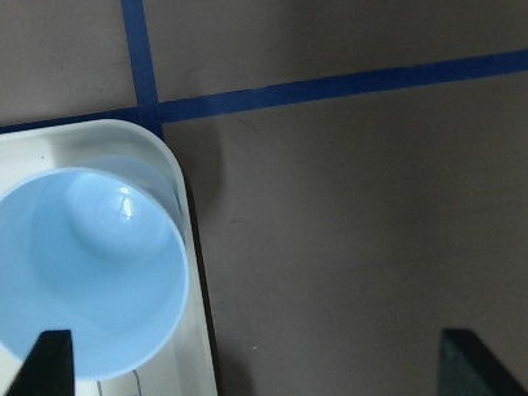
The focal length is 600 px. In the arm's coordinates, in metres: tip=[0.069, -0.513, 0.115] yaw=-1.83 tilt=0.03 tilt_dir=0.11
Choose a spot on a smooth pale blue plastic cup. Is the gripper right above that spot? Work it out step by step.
Smooth pale blue plastic cup: at (80, 253)
Going straight down, the gripper lands at: (246, 224)
Error right in the picture ≈ -0.078 m
Error up in the picture ≈ -0.010 m
Picture right, in the arm's axes = (cos(yaw), sin(yaw)) = (cos(-1.83), sin(-1.83)) = (-0.256, -0.967)
Picture up, in the arm's axes = (-sin(yaw), cos(yaw)) = (0.967, -0.256)
Move = error right × picture right + error up × picture up = -0.078 × (-0.256, -0.967) + (-0.010) × (0.967, -0.256) = (0.010, 0.078) m
Target = tip + move = (0.069, -0.513) + (0.010, 0.078) = (0.079, -0.435) m
Length of the move = √(0.010² + 0.078²) = 0.079 m
Lined up (within 0.02 m)? 0.079 ≥ 0.02, so no
